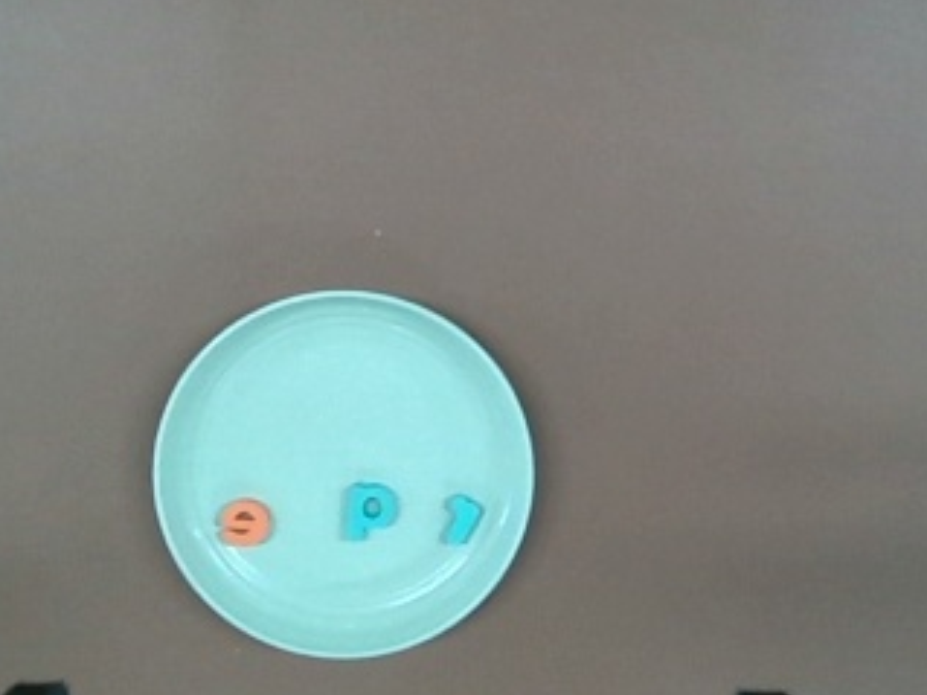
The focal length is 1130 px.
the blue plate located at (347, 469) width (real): 0.202 meters
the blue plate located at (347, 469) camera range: 0.613 meters
